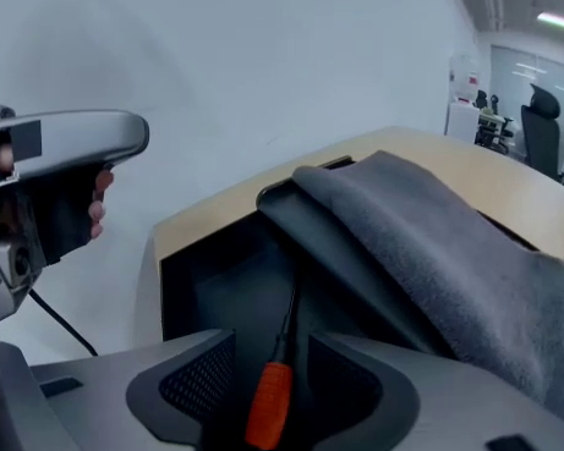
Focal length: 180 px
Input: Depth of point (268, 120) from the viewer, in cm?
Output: 42.1 cm
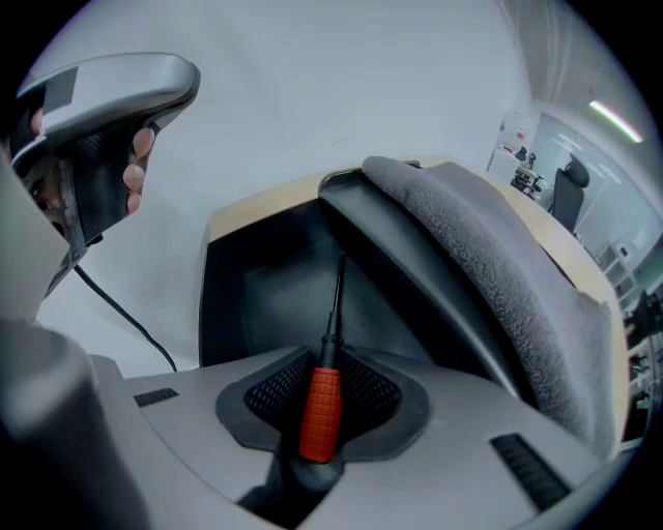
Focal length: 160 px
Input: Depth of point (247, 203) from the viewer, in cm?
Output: 30.2 cm
